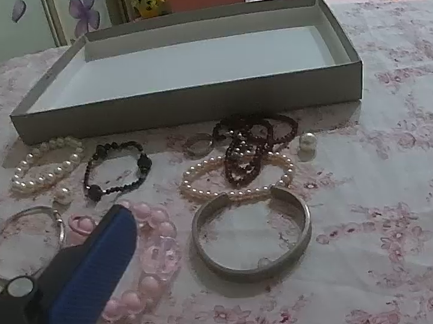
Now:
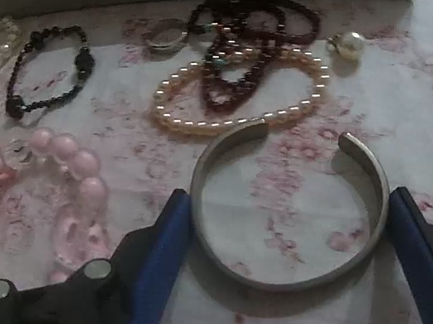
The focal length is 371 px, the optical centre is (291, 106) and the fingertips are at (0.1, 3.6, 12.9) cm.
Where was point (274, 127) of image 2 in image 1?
[276, 188]
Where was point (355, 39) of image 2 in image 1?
[309, 137]
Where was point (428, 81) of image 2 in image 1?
[372, 147]
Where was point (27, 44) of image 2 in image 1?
[94, 154]
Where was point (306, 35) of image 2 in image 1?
[288, 135]
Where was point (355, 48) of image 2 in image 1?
[310, 142]
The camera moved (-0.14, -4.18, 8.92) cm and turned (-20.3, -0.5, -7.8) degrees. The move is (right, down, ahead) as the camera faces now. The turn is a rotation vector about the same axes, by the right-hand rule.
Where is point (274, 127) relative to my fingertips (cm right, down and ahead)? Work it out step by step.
In image 1: (276, 188)
Lens distortion: small
With the camera's turn undone = (276, 188) rotated by (20.3, 0.5, 7.8) degrees = (278, 53)
Shift in y = 53 − 127 = -74 px
Pixels from centre = 53 − 106 = -53 px
Depth = (focal length × move down − pixels from centre × move ahead) / shift = (371 × (-4.18) − (-53) × 8.92) / (-74) = (-1550.78 − (-472.76)) / (-74) = -1078.02 / (-74) = 14.6 cm
Right of the camera = (x − centre x) × depth / focal length = (274 − 291) × 14.6 / 371 = -0.7 cm
Down from the camera = (y − centre y) × depth / focal length = (127 − 106) × 14.6 / 371 = 0.8 cm
From the fingertips = (right, down, depth) − fingertips = (-0.7, 0.8, 14.6) − (0.1, 3.6, 12.9) = (-0.8, -2.8, 1.7) cm
Between the fingers? no
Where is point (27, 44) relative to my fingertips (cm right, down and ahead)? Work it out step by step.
In image 1: (94, 154)
Lens distortion: too large to triangulate
Depth ≈ 17.0 cm
Right of the camera ≈ -15.1 cm
Down from the camera ≈ -3.5 cm
From the fingertips = (right, down, depth) − fingertips = (-15.1, -3.5, 17.0) − (0.1, 3.6, 12.9) = (-15.2, -7.1, 4.1) cm
Between the fingers? no
